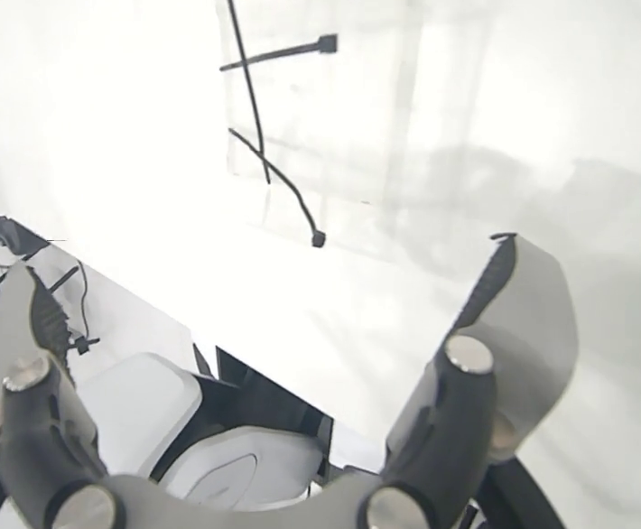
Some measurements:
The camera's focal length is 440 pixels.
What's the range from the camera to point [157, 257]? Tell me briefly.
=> I'd say 11.4 inches.
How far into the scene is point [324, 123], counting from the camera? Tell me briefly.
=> Somewhere near 6.7 inches.
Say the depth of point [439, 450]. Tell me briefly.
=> Depth: 2.9 inches.
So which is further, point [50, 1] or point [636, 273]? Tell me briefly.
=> Point [50, 1] lies farther out.
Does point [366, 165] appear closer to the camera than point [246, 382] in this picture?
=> yes
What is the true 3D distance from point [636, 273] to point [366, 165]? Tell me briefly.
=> That's roughly 3.6 inches.
